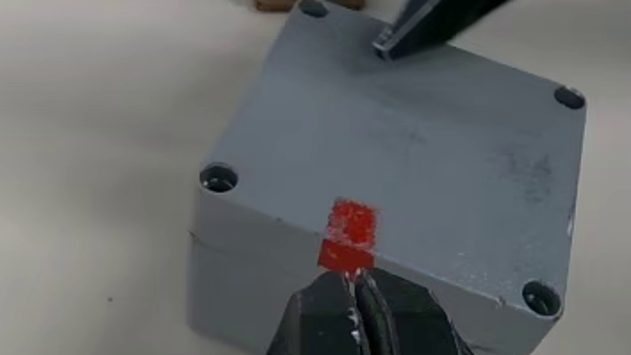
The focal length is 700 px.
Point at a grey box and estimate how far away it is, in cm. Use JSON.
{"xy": [453, 145], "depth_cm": 15.9}
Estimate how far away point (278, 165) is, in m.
0.147
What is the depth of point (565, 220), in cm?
15.2
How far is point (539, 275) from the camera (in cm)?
14.1
